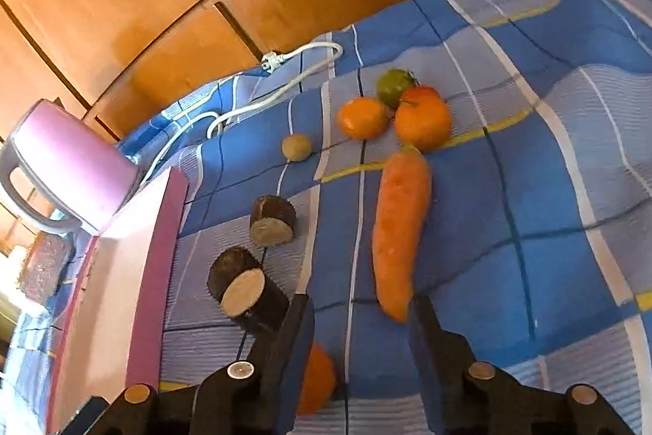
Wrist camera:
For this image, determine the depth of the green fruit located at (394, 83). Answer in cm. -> 26.9 cm.
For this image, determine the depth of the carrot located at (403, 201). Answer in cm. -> 18.5 cm.
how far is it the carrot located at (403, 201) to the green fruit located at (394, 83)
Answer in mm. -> 128 mm.
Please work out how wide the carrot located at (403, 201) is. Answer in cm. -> 2.4 cm.
